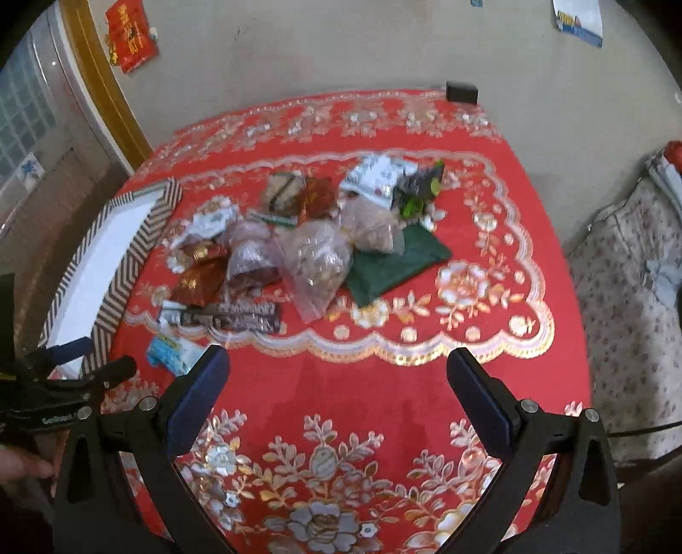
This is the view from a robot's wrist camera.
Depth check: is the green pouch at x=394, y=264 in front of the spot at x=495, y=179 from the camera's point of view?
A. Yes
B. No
A

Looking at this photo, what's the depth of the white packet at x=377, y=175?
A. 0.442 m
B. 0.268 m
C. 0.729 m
B

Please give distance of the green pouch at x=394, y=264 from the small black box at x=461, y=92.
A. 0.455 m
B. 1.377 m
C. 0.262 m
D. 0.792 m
A

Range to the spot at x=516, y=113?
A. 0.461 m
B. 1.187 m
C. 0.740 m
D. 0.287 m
A

